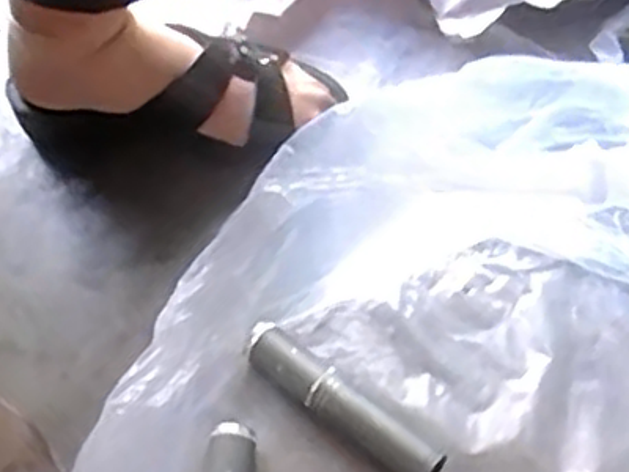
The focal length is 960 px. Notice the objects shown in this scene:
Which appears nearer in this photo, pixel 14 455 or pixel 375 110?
pixel 375 110

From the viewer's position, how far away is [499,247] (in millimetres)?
611

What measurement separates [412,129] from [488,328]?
16.3 centimetres

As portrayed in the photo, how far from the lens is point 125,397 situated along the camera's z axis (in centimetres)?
43.2

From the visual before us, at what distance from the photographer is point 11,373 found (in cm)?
59.2

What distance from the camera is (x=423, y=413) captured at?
1.848 feet

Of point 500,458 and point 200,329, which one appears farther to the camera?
point 500,458

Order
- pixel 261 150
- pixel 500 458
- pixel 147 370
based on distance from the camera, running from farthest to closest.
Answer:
pixel 261 150
pixel 500 458
pixel 147 370

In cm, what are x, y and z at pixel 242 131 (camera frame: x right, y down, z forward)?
(-4.7, -6.8, 62.7)

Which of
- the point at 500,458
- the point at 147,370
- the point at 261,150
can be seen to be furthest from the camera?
the point at 261,150

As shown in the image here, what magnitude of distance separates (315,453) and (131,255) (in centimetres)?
18.0

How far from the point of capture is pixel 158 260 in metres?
0.62

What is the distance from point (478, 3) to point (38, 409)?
1.264 ft

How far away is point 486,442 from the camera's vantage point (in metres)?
0.55

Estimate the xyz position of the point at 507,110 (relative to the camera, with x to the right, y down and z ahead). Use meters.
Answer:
(0.097, -0.063, 0.478)

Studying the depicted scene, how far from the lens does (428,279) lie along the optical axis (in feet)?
1.99

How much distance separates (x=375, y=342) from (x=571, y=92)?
0.653 feet

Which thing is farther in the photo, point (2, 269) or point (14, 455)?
point (2, 269)

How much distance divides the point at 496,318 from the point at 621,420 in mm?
94

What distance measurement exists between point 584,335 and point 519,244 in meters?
0.07

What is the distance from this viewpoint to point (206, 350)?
0.45 meters

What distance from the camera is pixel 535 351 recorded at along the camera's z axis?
574 millimetres

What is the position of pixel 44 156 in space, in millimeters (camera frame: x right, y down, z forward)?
(-188, -55, 672)
